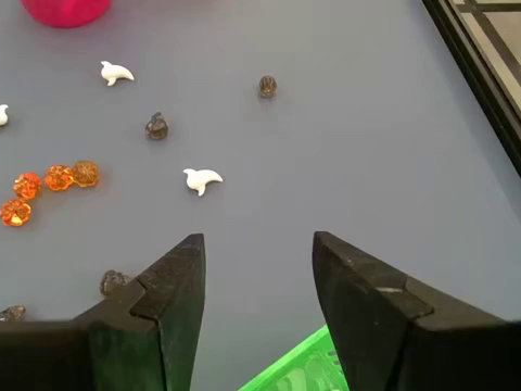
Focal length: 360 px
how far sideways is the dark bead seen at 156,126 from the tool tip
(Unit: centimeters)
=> 7.3 cm to the left
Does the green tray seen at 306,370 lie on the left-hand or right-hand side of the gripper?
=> right
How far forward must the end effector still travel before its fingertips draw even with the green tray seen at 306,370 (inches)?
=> about 3.4 in
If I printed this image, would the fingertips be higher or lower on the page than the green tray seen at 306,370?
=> higher
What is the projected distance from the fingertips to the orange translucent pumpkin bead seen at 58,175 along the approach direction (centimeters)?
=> about 19.3 cm
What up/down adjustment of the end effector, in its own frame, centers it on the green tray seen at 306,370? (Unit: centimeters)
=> 13.9 cm down
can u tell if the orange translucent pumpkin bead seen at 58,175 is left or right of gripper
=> left
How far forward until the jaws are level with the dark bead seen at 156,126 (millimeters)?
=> about 235 mm
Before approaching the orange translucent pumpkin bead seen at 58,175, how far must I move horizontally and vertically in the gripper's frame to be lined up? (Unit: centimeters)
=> 15.3 cm to the left and 3.4 cm down
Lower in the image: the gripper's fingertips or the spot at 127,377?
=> the spot at 127,377
